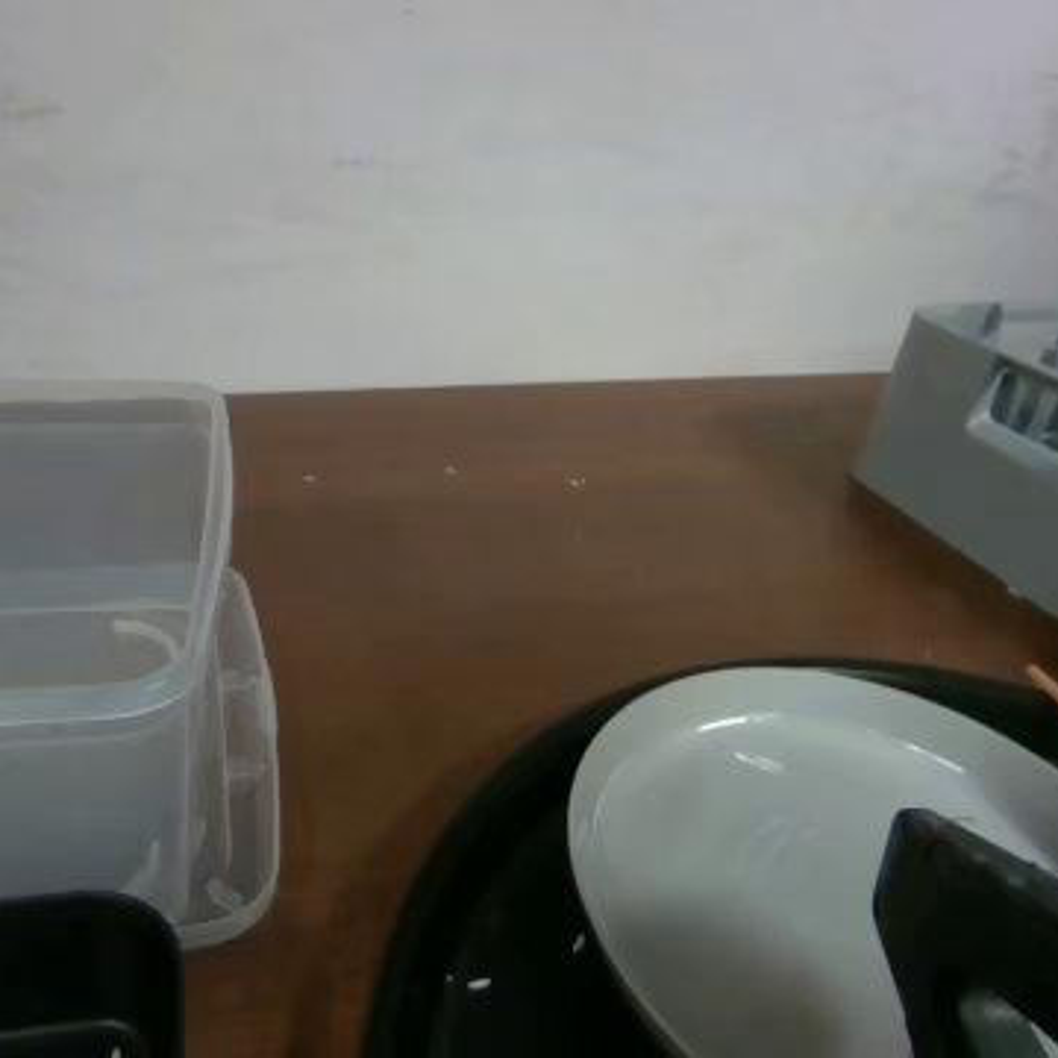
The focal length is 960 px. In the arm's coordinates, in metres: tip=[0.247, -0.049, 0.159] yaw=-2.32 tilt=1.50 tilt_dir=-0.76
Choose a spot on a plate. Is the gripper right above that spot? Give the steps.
Plate: pixel (750, 774)
Where the gripper would land: below the picture
Gap right in the picture: about 0.130 m
Gap up in the picture: about 0.186 m
Picture right, in the arm's axes = (cos(yaw), sin(yaw)) = (cos(-2.32), sin(-2.32)) = (-0.681, -0.732)
Picture up, in the arm's axes = (-sin(yaw), cos(yaw)) = (0.732, -0.681)
Move = gap right * picture right + gap up * picture up = 0.130 * (-0.681, -0.732) + 0.186 * (0.732, -0.681) = (0.048, -0.222) m
Goal = tip + move = (0.247, -0.049) + (0.048, -0.222) = (0.295, -0.271) m
Distance to move = sqrt(0.048^2 + (-0.222)^2) = 0.227 m
Lined up (within 0.02 m)? 0.227 >= 0.02, so no
